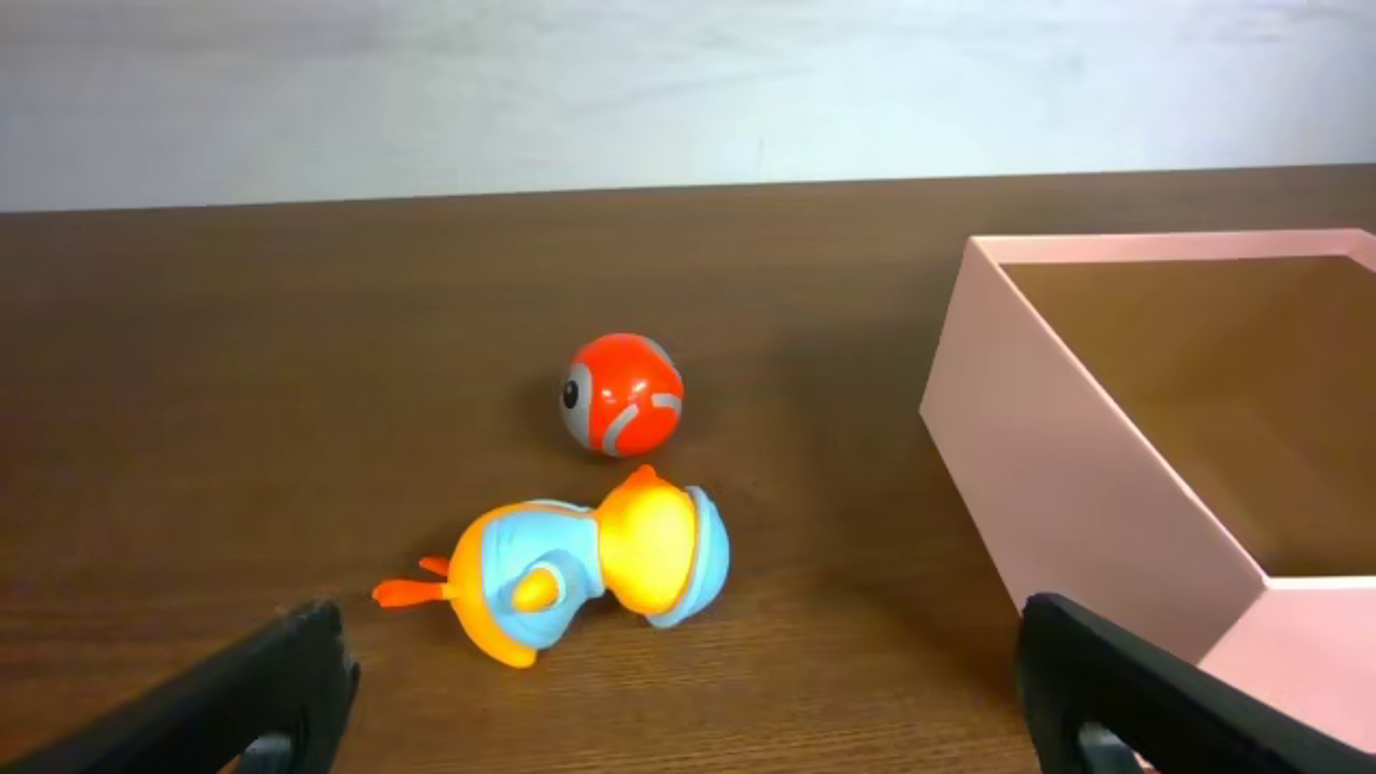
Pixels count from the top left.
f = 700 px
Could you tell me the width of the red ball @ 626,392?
roughly 54 mm
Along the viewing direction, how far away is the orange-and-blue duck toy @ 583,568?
roughly 242 mm
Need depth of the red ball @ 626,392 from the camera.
roughly 310 mm
